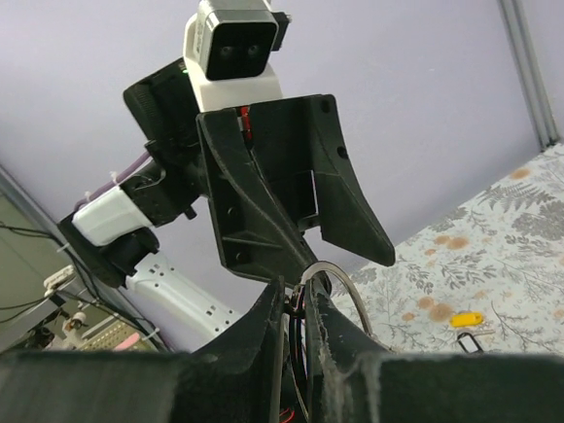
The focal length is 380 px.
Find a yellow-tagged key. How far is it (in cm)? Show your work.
Position in the image: (462, 320)
Opposite edges: (450, 321), (482, 317)
Size in the image = √((482 - 450)² + (321 - 317)²) = 32 px
Actual size ≈ 4.5 cm
Distance = focal length × actual size / size in the image = 380 × 4.5 / 32 = 53.4 cm
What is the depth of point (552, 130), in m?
0.866
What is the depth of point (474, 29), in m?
0.775
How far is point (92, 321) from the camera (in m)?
1.270
